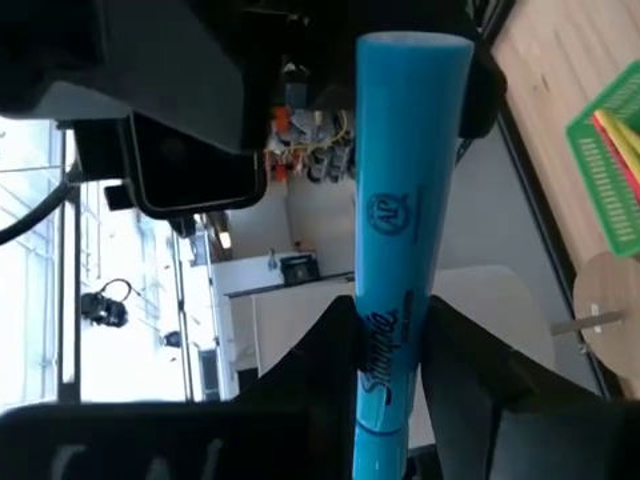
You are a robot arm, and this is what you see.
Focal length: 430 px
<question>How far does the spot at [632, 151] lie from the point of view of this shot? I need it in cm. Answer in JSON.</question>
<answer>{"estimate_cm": 40}</answer>
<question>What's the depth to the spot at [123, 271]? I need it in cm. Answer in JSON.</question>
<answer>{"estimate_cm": 415}</answer>
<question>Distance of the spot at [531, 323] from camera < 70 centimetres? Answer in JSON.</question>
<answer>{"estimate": true}</answer>
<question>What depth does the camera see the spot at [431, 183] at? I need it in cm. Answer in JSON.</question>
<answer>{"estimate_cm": 7}</answer>
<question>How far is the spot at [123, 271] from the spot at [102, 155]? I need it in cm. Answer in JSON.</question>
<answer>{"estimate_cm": 438}</answer>
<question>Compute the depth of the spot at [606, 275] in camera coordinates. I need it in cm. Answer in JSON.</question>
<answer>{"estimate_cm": 45}</answer>
